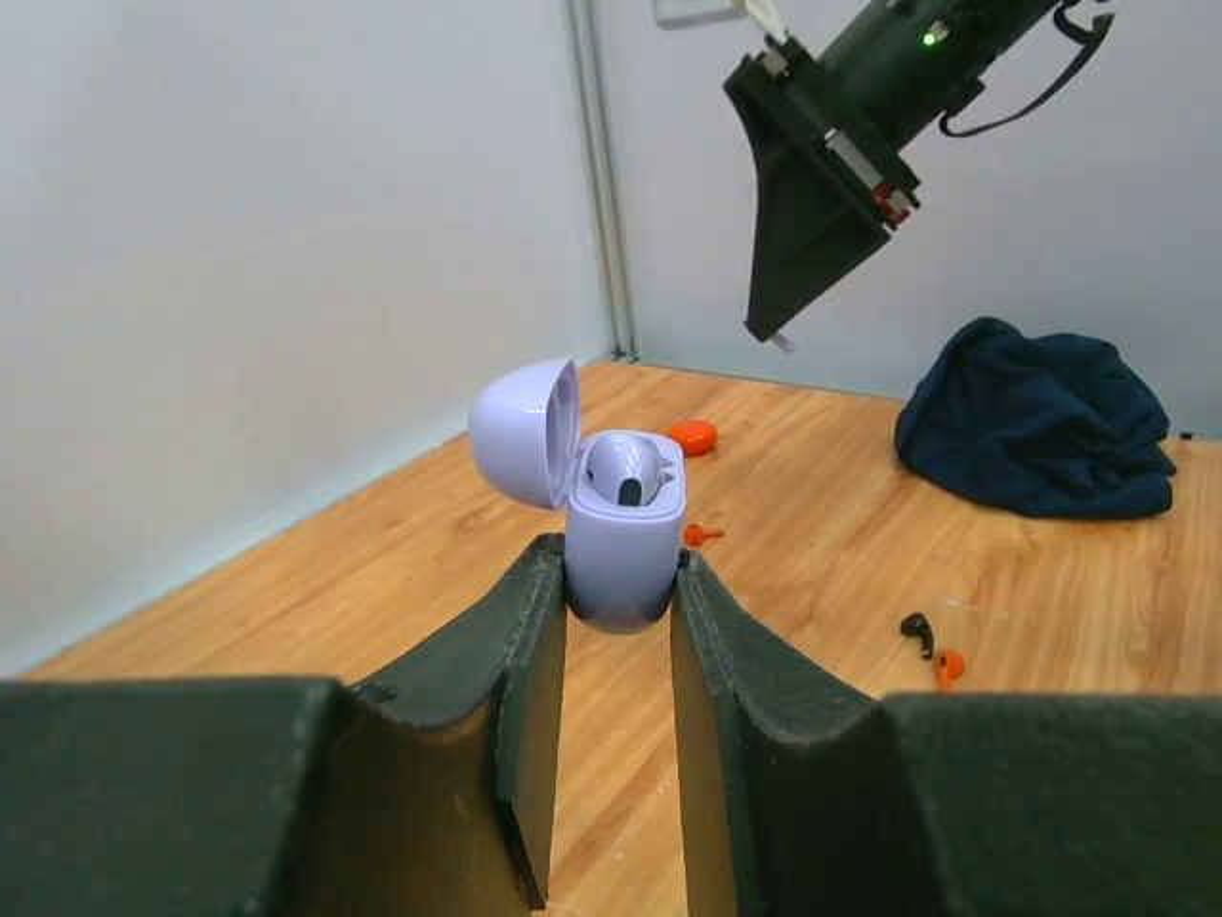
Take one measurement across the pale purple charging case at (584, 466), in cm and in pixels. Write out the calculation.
Actual size ≈ 4.7 cm
Opposite edges: (520, 369), (669, 593)
Size in pixels = √((669 - 520)² + (593 - 369)²) = 269 px
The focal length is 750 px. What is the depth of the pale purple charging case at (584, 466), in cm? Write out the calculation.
Depth = focal length × actual size / size in pixels = 750 × 4.7 / 269 = 13.1 cm
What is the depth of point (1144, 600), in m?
0.449
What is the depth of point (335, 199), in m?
0.687
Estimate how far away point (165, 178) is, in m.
0.574
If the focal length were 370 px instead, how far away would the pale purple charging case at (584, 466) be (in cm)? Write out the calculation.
Depth = focal length × actual size / size in pixels = 370 × 4.7 / 269 = 6.5 cm
